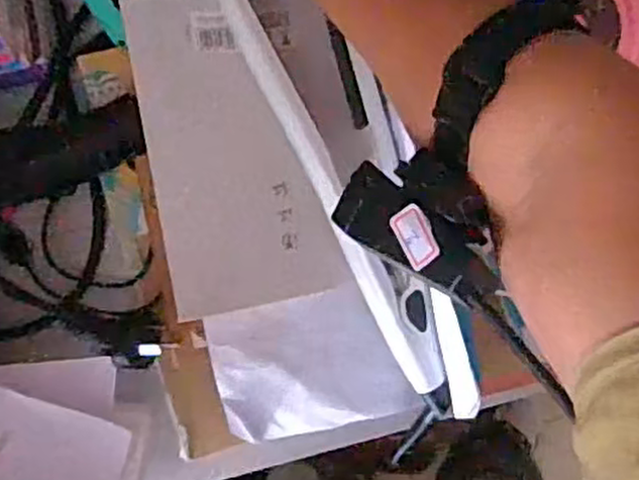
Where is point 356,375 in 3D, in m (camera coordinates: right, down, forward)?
(0.025, 0.084, 0.463)

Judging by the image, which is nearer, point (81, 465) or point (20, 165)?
point (81, 465)

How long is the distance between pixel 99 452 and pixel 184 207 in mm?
141

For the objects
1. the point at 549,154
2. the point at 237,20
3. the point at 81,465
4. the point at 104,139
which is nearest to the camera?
the point at 549,154

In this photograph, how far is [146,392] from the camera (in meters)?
0.470

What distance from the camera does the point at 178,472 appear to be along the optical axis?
46.9cm

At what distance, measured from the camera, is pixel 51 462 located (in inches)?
14.77

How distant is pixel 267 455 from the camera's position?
0.474 metres

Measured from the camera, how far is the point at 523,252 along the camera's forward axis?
0.253 metres

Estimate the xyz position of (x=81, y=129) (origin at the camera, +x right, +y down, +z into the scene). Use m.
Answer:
(-0.144, -0.069, 0.475)

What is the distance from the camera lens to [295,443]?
47.3cm

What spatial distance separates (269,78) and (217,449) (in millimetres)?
230

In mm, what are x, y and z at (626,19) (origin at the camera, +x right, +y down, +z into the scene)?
(188, -135, 426)

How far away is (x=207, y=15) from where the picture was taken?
0.443 m

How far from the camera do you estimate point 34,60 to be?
455 mm

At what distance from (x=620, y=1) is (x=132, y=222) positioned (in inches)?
12.99

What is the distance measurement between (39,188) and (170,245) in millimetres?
91

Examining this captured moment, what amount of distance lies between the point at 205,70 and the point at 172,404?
20.5 cm

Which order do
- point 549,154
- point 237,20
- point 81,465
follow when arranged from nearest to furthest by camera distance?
point 549,154 → point 81,465 → point 237,20

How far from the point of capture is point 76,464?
1.234 feet

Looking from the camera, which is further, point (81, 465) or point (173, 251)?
point (173, 251)

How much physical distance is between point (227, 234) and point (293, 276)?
46mm
